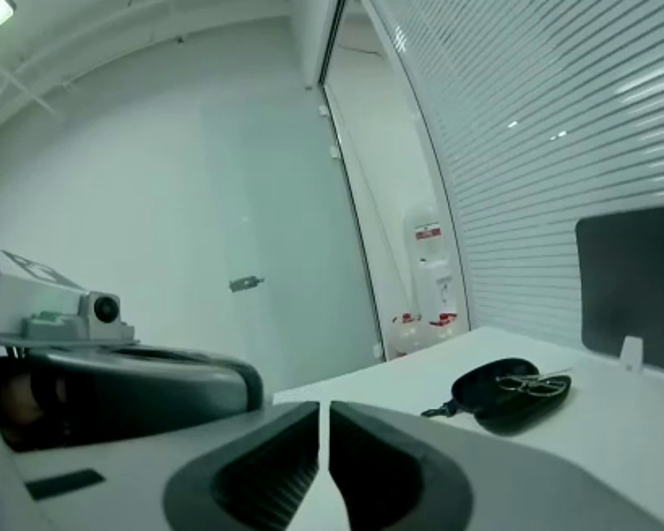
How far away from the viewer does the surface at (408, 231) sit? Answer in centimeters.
Around 186.7 cm.
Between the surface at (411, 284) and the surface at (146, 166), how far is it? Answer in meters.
Around 2.118 m.
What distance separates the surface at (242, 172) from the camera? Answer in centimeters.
Around 146.8 cm.
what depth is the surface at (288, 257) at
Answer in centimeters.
Around 148.8 cm.
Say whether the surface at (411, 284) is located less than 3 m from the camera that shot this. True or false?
True.
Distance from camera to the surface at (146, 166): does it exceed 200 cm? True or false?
False.
